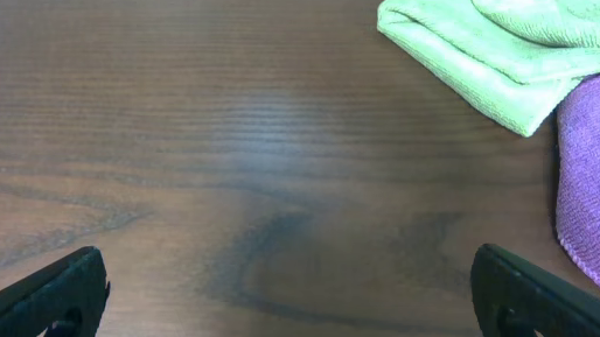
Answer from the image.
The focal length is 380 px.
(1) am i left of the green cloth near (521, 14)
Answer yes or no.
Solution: yes
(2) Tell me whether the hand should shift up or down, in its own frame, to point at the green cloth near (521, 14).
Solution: up
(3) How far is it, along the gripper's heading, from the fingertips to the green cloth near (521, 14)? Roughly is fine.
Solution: ~6 inches
